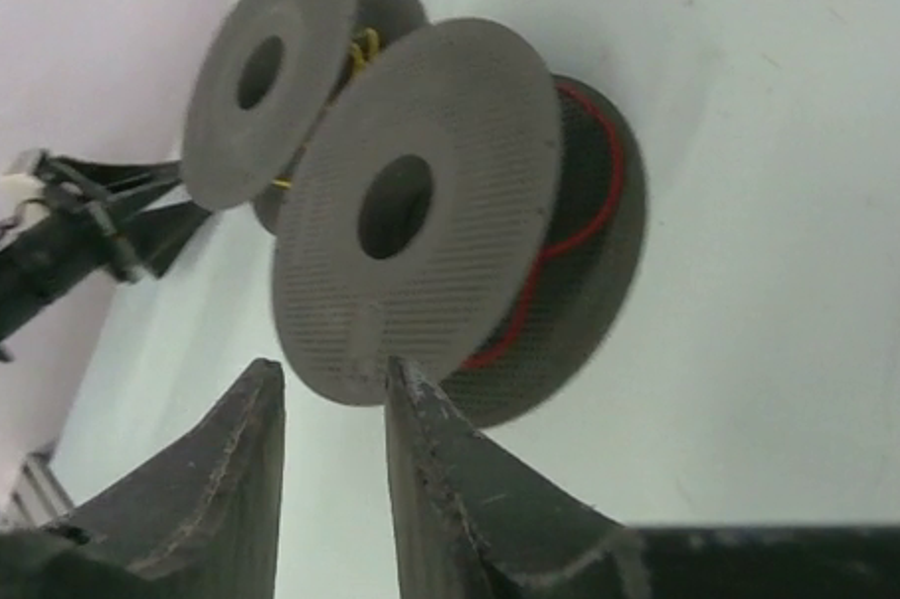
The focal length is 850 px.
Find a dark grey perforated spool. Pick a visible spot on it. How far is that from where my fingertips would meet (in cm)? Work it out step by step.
Where the fingertips would meet: at (334, 374), depth ≈ 14.9 cm
Dark grey perforated spool: at (414, 291), depth ≈ 38.8 cm
Ahead = object depth − fingertip depth = 38.8 − 14.9 = 23.9 cm
Right of the fingertips ≈ 3.6 cm
Down from the fingertips ≈ -1.0 cm
Total distance = √(ahead² + right² + down²) = √(23.9² + 3.6² + (-1.0)²) = 24.2 cm
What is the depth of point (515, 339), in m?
0.413
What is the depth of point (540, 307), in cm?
40.8
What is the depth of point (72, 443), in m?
0.804
